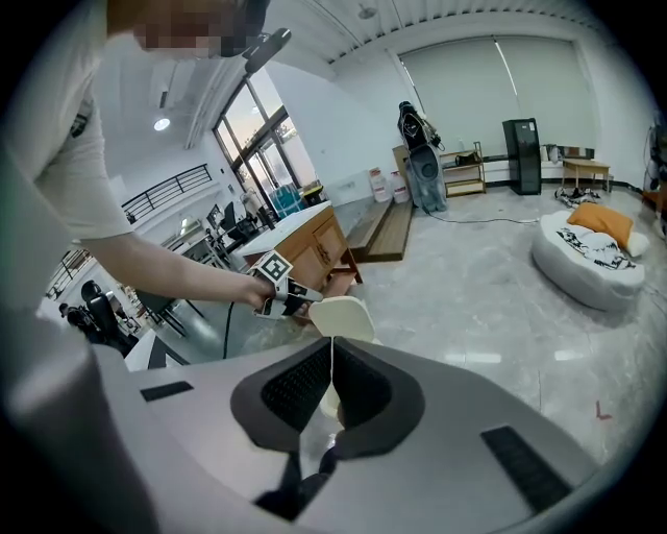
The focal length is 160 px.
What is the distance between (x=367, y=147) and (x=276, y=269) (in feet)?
10.04

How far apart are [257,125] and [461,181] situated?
5.04 m

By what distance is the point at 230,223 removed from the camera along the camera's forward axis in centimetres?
193.3

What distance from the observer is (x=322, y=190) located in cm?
324.3

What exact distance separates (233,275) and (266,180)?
5.12 metres

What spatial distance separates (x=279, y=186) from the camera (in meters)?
4.25

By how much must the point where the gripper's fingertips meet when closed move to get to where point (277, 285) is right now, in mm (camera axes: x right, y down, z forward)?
(-131, -1, 258)

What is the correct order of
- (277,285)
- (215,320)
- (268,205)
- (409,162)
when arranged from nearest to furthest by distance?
(277,285) → (215,320) → (409,162) → (268,205)

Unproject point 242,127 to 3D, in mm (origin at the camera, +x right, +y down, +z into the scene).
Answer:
(-2832, -4139, 3513)

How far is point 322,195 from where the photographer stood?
129.01 inches

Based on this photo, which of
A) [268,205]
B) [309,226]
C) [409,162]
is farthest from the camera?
[268,205]

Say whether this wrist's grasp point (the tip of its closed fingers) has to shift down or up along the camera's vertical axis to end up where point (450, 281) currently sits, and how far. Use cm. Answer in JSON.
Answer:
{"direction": "down", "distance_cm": 7.4}

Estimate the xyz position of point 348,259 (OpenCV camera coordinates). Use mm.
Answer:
(108, -37, 1285)

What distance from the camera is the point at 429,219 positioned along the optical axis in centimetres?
183.2

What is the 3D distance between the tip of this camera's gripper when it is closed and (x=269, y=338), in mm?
1147

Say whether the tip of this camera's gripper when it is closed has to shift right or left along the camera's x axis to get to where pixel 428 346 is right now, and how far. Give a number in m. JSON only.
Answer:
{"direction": "right", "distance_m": 0.520}

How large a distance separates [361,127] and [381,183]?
1.12 m

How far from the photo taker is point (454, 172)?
2013 millimetres

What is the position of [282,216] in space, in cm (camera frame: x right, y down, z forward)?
(-111.2, -100.3, 319.5)

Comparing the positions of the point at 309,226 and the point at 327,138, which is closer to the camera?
the point at 309,226

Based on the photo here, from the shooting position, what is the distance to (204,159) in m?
4.52

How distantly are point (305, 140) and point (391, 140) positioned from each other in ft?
5.75

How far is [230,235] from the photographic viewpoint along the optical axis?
1.94 meters

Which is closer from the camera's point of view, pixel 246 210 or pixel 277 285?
pixel 277 285

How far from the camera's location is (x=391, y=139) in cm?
220.5

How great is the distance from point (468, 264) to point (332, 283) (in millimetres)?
1125

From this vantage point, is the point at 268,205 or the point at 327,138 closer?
the point at 327,138
